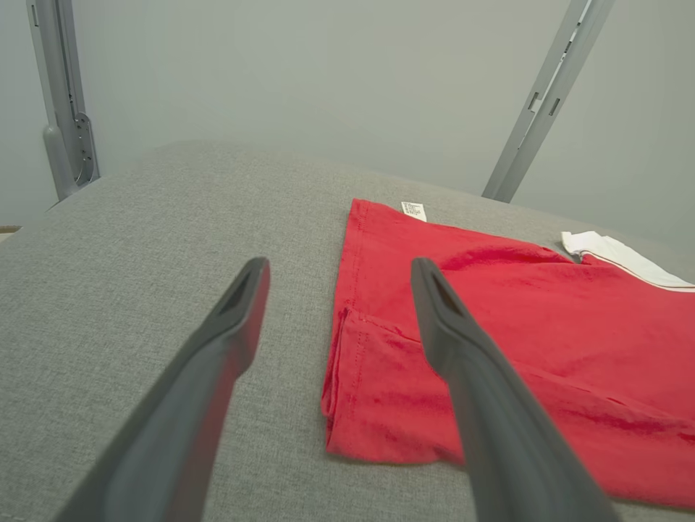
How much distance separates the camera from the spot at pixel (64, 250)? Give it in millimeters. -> 261 millimeters from the camera.
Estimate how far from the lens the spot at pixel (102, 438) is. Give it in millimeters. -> Around 173 millimeters.
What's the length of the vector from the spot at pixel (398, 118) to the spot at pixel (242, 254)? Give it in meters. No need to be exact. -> My estimate is 0.59 meters.
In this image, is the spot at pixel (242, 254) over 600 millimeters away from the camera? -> no
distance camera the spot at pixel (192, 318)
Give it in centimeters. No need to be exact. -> Looks like 23 centimeters.
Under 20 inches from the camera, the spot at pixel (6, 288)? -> yes
